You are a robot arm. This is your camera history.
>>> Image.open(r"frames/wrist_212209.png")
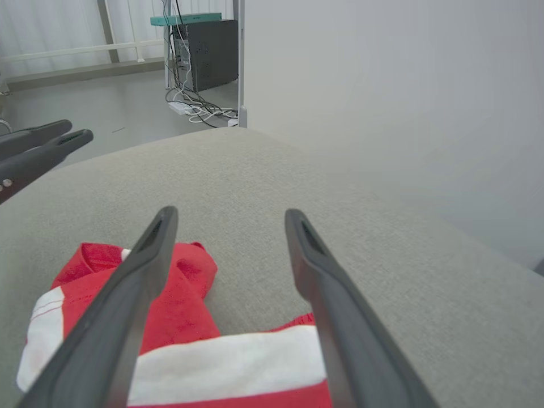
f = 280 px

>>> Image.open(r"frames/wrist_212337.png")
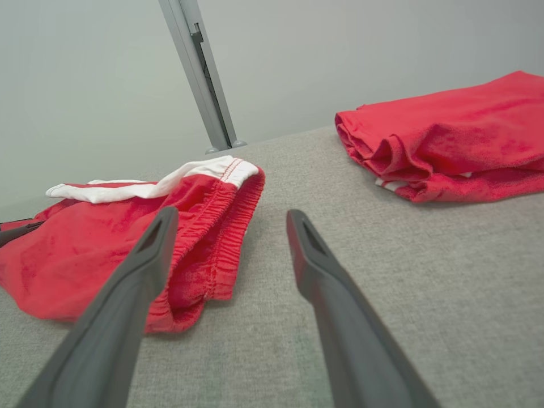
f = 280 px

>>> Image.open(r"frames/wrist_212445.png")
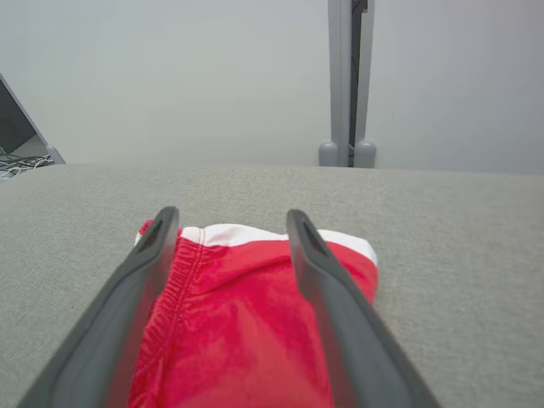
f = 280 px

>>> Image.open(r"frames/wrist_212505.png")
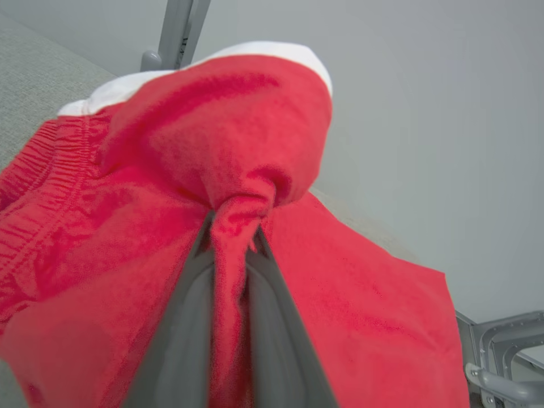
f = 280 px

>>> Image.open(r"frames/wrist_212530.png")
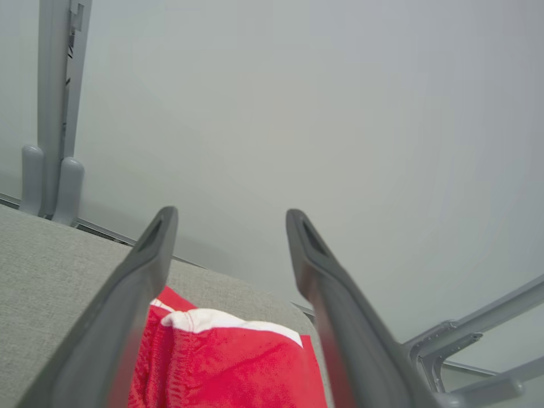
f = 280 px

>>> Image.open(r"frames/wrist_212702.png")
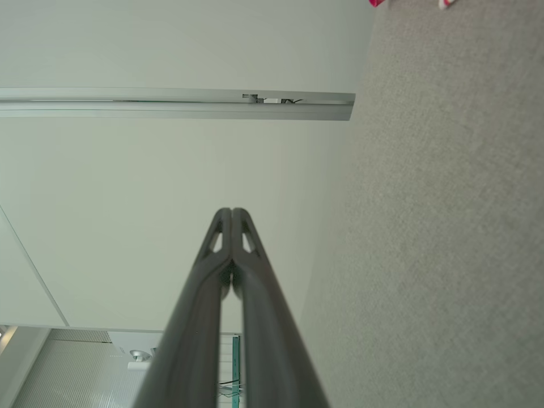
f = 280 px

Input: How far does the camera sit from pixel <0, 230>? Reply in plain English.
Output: By my estimate, pixel <0, 230> is 789mm from the camera.
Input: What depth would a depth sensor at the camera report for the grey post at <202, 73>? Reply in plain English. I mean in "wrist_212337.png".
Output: The depth of the grey post at <202, 73> is 568mm.
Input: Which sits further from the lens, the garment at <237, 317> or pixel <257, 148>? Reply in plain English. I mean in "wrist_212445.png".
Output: Comparing how far pixel <257, 148> and the garment at <237, 317> are from the camera, the farther is pixel <257, 148>.
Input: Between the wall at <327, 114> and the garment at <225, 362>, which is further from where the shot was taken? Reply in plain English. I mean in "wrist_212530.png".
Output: In terms of distance to the camera, between the garment at <225, 362> and the wall at <327, 114> the larger belongs to the wall.
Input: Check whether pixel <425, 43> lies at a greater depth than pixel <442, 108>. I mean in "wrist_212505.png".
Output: No
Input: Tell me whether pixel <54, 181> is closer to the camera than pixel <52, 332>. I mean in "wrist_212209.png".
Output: No
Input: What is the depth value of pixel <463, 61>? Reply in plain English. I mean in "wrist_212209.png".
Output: The z-distance from the camera to pixel <463, 61> is 520mm.
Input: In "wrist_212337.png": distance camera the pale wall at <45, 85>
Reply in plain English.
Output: Relative to the camera, the pale wall at <45, 85> sits at a depth of 543mm.
